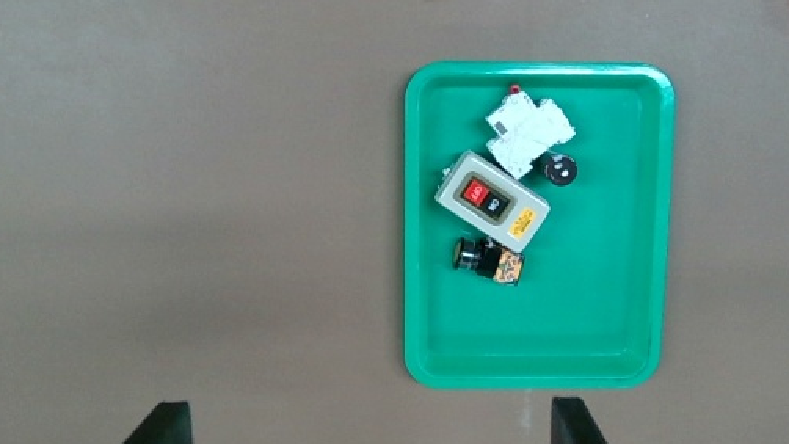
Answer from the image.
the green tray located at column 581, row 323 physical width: 0.263 m
